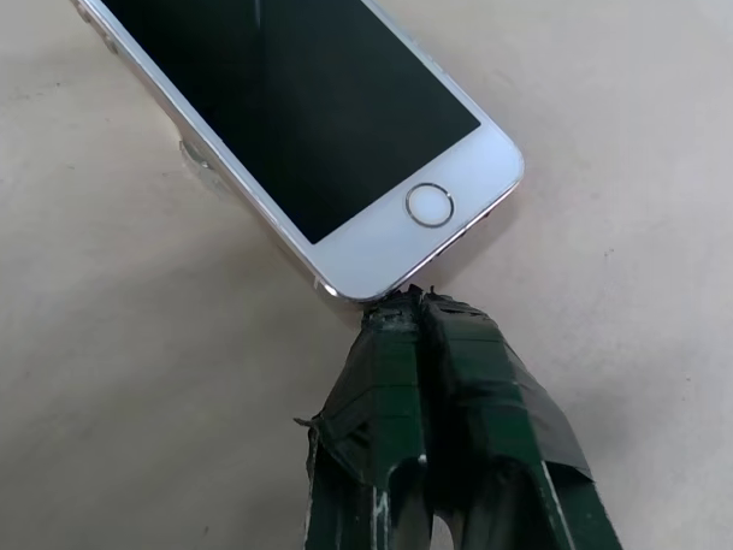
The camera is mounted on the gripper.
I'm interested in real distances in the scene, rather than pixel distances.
> What is the distance between point (117,318) and point (408,128), measured point to point?
7.4 cm
> Give the depth of point (117,318) relative to the camera.
9.6 cm
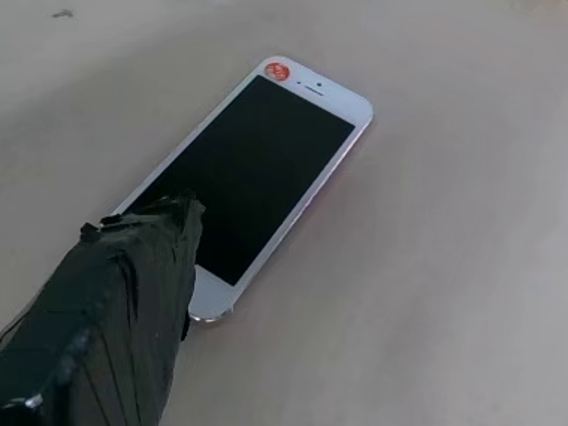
> What is the distance between point (411,210) and point (96,326), measured point to point?
17.8 cm
> Give the depth of point (419,76) relative to the camera.
26.4 cm
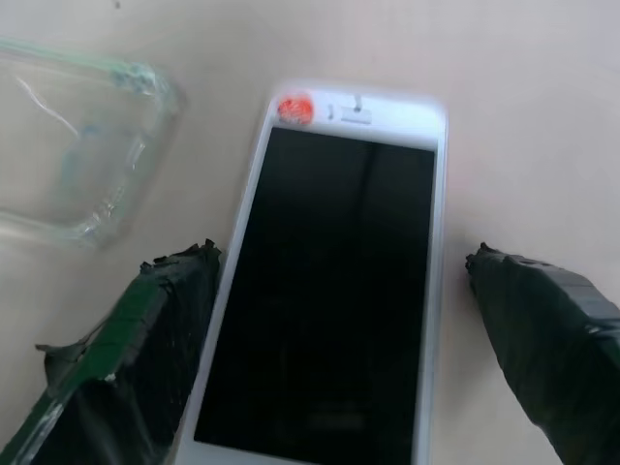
> What is the distance between point (266,17) and point (220,189), measured point to point?
7.0 cm
> Give the depth of point (220,189) relative to the camera.
11.0 cm
